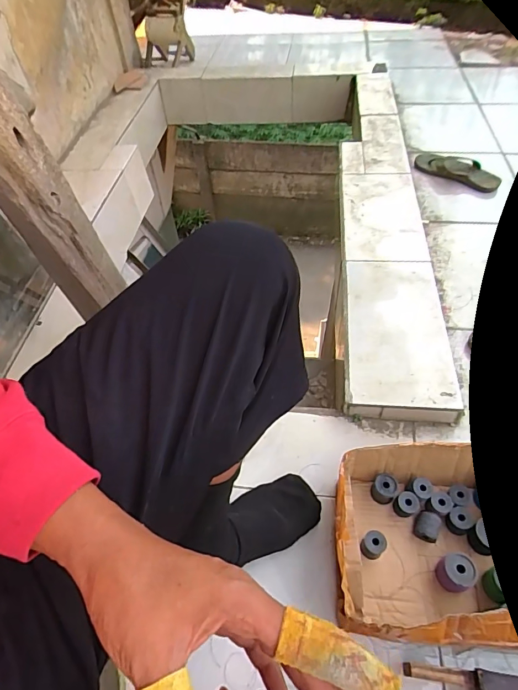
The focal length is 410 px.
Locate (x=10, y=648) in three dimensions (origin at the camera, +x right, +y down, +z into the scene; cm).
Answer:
(-17.1, 20.9, 28.4)

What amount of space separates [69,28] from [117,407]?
1.719 metres

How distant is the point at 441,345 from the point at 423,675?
1.778 ft

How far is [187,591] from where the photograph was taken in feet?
0.786

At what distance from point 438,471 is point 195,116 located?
77.37 inches

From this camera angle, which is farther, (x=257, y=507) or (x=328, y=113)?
(x=328, y=113)

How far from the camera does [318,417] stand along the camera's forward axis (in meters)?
0.801

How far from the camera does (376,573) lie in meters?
0.617

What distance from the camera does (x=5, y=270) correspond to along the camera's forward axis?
0.868 m

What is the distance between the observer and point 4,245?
865mm

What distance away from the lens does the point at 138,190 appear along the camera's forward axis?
1.469 m

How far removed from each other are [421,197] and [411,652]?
115.2 centimetres

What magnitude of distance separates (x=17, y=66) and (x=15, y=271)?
2.544 feet

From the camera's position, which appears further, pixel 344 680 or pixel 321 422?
pixel 321 422

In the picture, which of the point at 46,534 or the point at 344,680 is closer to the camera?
the point at 344,680

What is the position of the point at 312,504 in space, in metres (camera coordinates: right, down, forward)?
(0.088, 0.262, 0.679)

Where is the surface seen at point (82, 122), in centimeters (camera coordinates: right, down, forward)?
(-69.6, -87.7, 162.7)

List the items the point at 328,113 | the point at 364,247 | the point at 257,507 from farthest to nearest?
the point at 328,113
the point at 364,247
the point at 257,507

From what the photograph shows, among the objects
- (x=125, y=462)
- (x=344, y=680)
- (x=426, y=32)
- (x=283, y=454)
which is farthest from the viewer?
(x=426, y=32)

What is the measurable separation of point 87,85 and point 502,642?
6.467 feet

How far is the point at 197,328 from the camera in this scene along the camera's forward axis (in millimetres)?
341

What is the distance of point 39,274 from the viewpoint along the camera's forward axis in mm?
939

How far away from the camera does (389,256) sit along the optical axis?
1.000m
